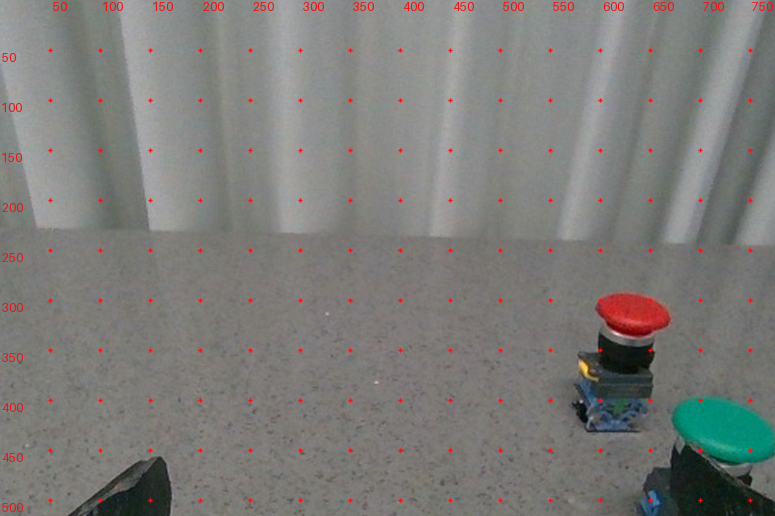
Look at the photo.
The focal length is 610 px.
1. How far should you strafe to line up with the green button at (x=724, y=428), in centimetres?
Best guess: 14.1 cm to the right.
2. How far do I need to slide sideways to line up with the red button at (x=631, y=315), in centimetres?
Estimate: 13.9 cm to the right.
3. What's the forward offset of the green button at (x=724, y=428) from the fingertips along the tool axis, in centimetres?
Looks like 11.7 cm.
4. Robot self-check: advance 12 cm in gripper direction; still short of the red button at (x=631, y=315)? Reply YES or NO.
YES
